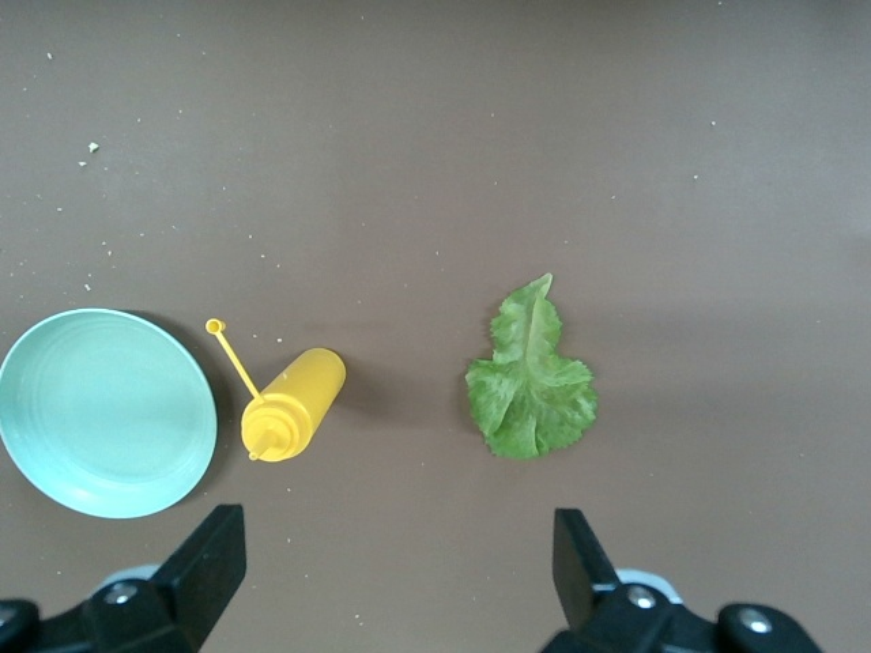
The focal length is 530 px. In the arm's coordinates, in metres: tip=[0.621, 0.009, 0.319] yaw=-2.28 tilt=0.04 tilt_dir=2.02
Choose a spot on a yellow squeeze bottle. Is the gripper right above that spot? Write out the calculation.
Yellow squeeze bottle: at (282, 415)
Spot straight below the gripper: (429, 340)
Error right in the image ≈ -0.092 m
Error up in the image ≈ -0.021 m
Image right, in the arm's axes = (cos(yaw), sin(yaw)) = (cos(-2.28), sin(-2.28)) = (-0.651, -0.759)
Image up, in the arm's axes = (-sin(yaw), cos(yaw)) = (0.759, -0.651)
Move = error right × image right + error up × image up = -0.092 × (-0.651, -0.759) + (-0.021) × (0.759, -0.651) = (0.044, 0.083) m
New position = tip + move = (0.621, 0.009) + (0.044, 0.083) = (0.665, 0.092) m
Length of the move = √(0.044² + 0.083²) = 0.094 m
Lined up (within 0.02 m)? 0.094 ≥ 0.02, so no
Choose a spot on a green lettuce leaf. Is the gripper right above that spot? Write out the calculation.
Green lettuce leaf: at (534, 400)
Spot straight below the gripper: (429, 340)
Error right in the image ≈ 0.094 m
Error up in the image ≈ -0.055 m
Image right, in the arm's axes = (cos(yaw), sin(yaw)) = (cos(-2.28), sin(-2.28)) = (-0.651, -0.759)
Image up, in the arm's axes = (-sin(yaw), cos(yaw)) = (0.759, -0.651)
Move = error right × image right + error up × image up = 0.094 × (-0.651, -0.759) + (-0.055) × (0.759, -0.651) = (-0.103, -0.036) m
New position = tip + move = (0.621, 0.009) + (-0.103, -0.036) = (0.518, -0.027) m
Length of the move = √((-0.103)² + (-0.036)²) = 0.109 m
Lined up (within 0.02 m)? 0.109 ≥ 0.02, so no
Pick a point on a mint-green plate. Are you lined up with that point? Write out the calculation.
Mint-green plate: at (110, 421)
Spot straight below the gripper: (429, 340)
Error right in the image ≈ -0.300 m
Error up in the image ≈ -0.071 m
Image right, in the arm's axes = (cos(yaw), sin(yaw)) = (cos(-2.28), sin(-2.28)) = (-0.651, -0.759)
Image up, in the arm's axes = (-sin(yaw), cos(yaw)) = (0.759, -0.651)
Move = error right × image right + error up × image up = -0.300 × (-0.651, -0.759) + (-0.071) × (0.759, -0.651) = (0.141, 0.274) m
New position = tip + move = (0.621, 0.009) + (0.141, 0.274) = (0.762, 0.283) m
Length of the move = √(0.141² + 0.274²) = 0.308 m
Lined up (within 0.02 m)? 0.308 ≥ 0.02, so no
